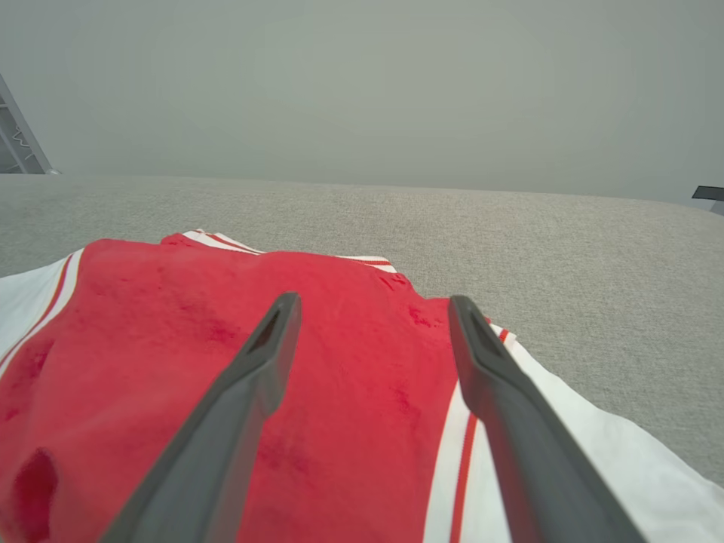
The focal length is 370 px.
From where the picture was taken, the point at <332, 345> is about 17.2cm away.
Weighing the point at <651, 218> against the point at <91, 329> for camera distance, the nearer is the point at <91, 329>.
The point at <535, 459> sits 6.2cm from the camera.
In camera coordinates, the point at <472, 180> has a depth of 56.7cm.
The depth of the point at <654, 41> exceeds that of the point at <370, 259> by 14.7cm.
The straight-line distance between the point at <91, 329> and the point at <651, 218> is 43.1cm.
